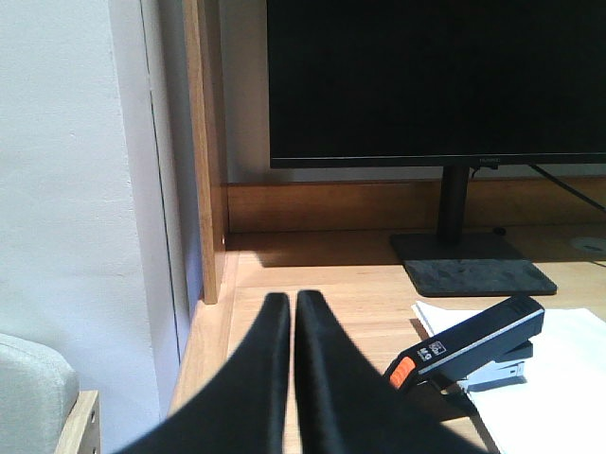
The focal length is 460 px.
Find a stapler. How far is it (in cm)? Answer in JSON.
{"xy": [478, 355], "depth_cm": 38.2}
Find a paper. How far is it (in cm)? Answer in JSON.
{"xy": [550, 413], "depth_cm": 37.0}
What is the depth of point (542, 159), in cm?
57.9
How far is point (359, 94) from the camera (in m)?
0.540
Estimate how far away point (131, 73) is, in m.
0.496
